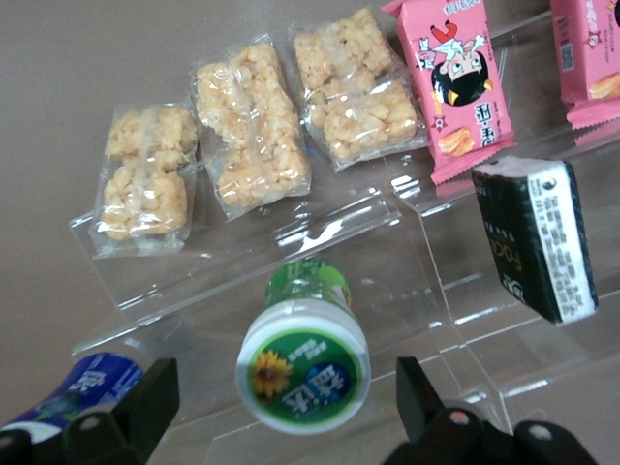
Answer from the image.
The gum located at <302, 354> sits 14.6 centimeters from the camera.
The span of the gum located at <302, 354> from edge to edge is 5.3 centimeters.
